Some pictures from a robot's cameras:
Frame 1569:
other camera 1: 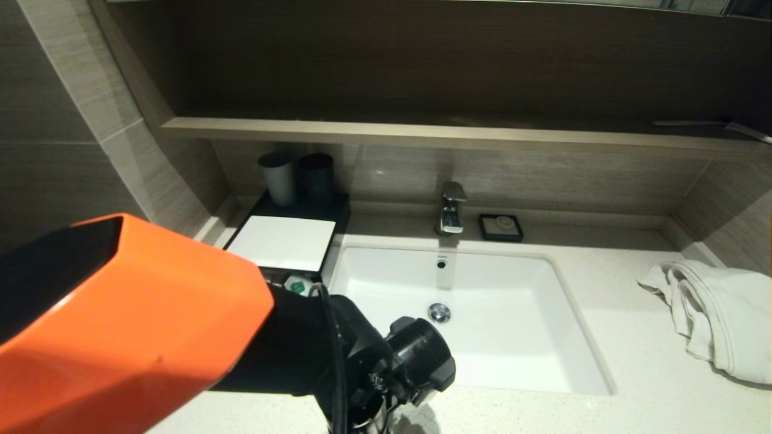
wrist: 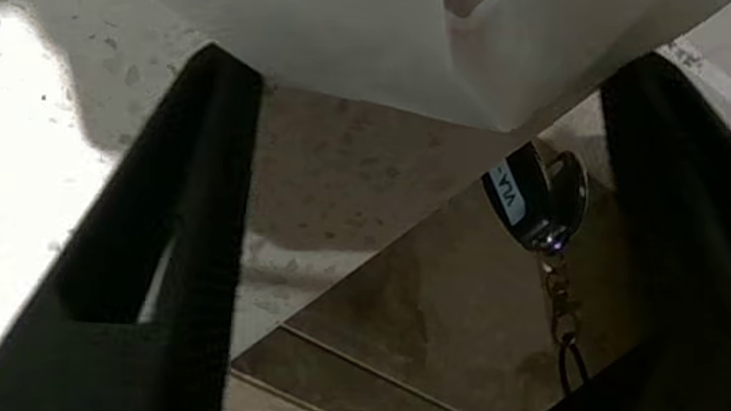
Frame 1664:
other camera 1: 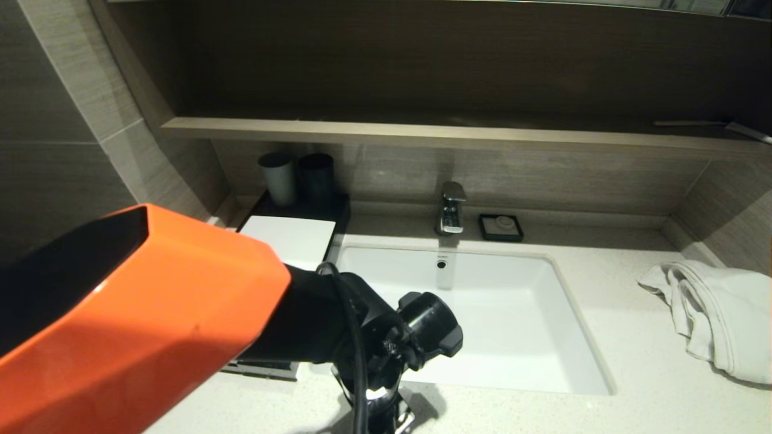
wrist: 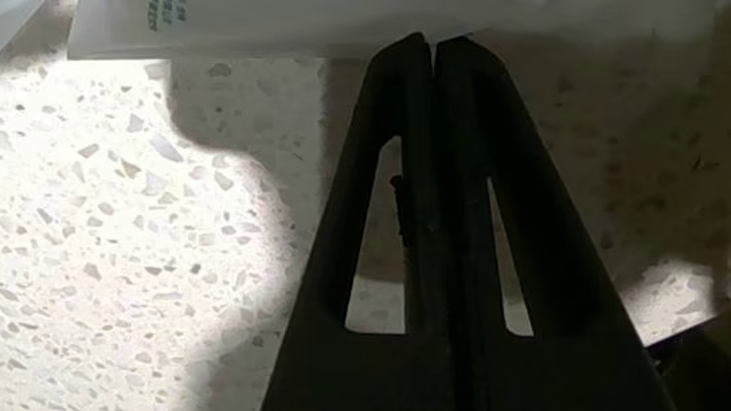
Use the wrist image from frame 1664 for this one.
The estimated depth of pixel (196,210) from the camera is 7 inches.
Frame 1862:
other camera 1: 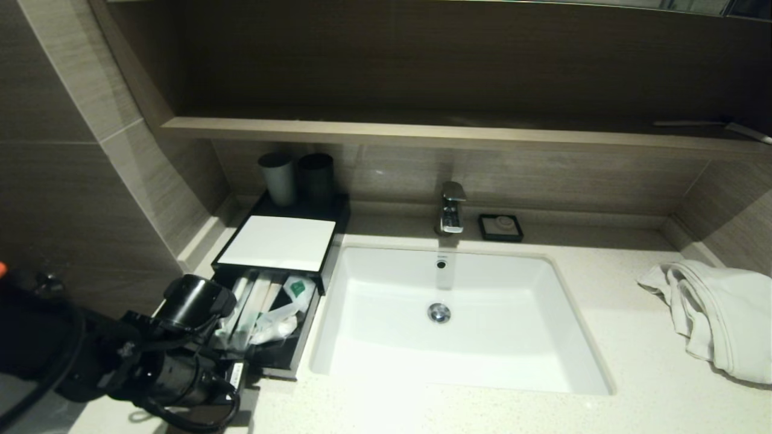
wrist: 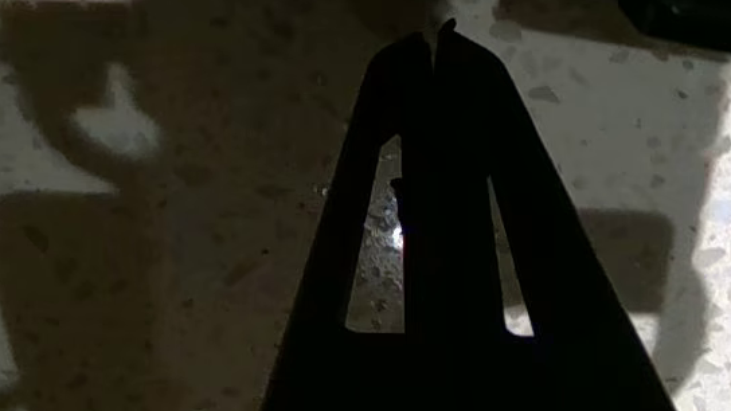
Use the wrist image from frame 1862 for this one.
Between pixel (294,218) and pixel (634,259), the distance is 2 inches.
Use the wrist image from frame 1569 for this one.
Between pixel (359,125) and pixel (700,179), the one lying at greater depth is pixel (359,125).
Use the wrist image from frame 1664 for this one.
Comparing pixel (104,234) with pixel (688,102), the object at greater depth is pixel (104,234).
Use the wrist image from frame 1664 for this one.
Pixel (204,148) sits 6 inches from the camera.
